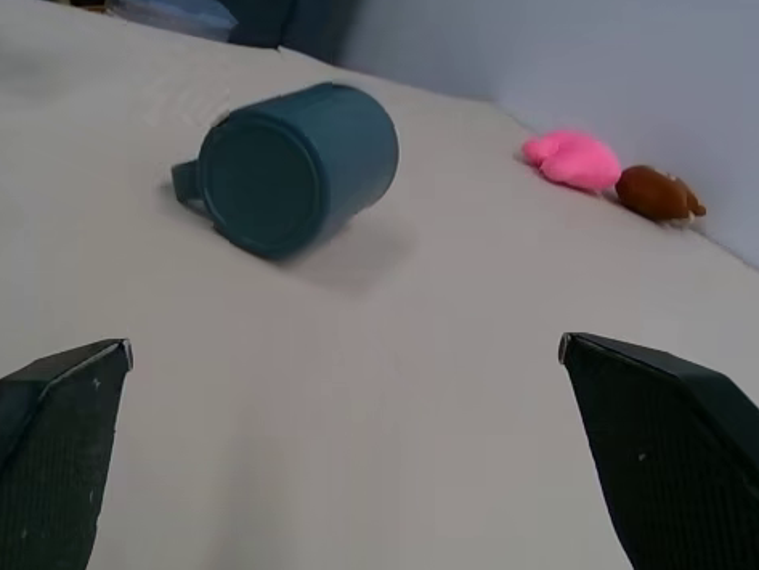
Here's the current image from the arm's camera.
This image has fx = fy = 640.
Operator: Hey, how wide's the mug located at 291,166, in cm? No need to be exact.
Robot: Around 7 cm across.
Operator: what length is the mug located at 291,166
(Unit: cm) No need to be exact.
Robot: Roughly 11 cm.
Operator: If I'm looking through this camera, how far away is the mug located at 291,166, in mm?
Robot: 297 mm.
